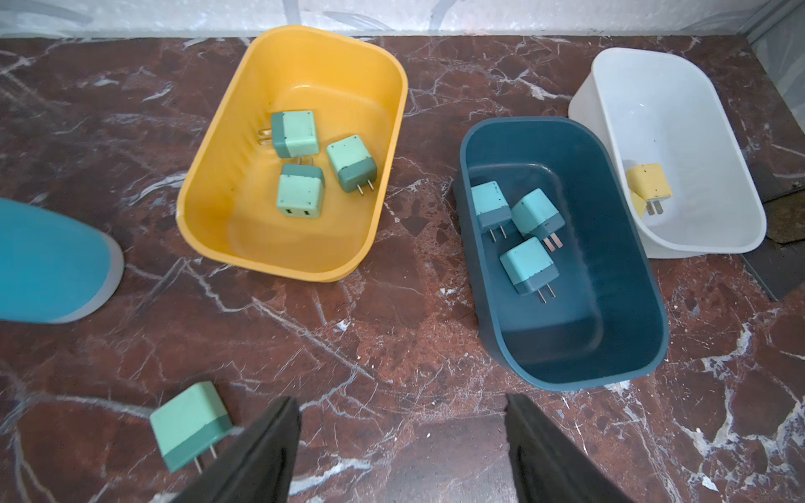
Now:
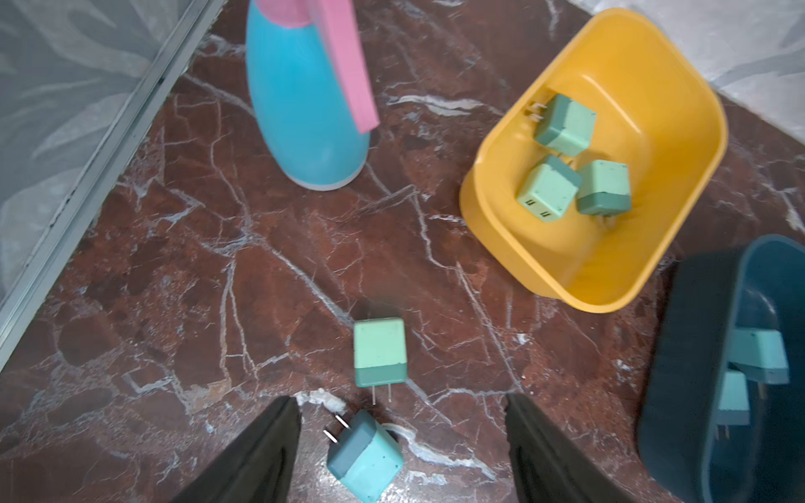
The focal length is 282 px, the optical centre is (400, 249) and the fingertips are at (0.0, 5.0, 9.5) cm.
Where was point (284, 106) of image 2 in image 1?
out of view
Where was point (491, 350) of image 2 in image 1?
[317, 353]
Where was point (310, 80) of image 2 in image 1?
out of view
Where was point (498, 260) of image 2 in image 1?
[283, 276]
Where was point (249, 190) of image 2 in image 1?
[12, 357]
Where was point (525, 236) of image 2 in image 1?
[312, 236]
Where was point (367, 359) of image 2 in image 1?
[171, 441]
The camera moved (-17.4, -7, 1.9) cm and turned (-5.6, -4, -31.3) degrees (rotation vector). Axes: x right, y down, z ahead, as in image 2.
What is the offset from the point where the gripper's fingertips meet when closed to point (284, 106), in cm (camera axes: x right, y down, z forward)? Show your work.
In image 1: out of view, so can't triangulate
Depth ≈ 15.9 cm
Right of the camera ≈ -6.5 cm
Down from the camera ≈ -7.6 cm
From the fingertips = (right, down, depth) - fingertips = (-6.5, -7.6, 15.9) - (0.0, 5.0, 9.5) = (-6.5, -12.6, 6.4) cm
Between the fingers? no
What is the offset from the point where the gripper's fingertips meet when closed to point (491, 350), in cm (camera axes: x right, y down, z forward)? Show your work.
In image 1: (317, 353)
Lens distortion: small
With the camera's turn undone = (317, 353) rotated by (5.6, 4, 31.3) degrees = (306, 272)
Disparity in x = 306 - 491 = -185 px
Pixels from centre = 306 - 400 = -94 px
Depth = (focal length × move right - pixels from centre × move ahead) / disparity = (282 × (-17.4) - (-94) × 1.9) / (-185) = (-4906.8 - (-178.6)) / (-185) = -4728.2 / (-185) = 25.6 cm
Right of the camera ≈ 8.3 cm
Down from the camera ≈ 8.5 cm
From the fingertips = (right, down, depth) - fingertips = (8.3, 8.5, 25.6) - (0.0, 5.0, 9.5) = (8.3, 3.5, 16.1) cm
Between the fingers? no
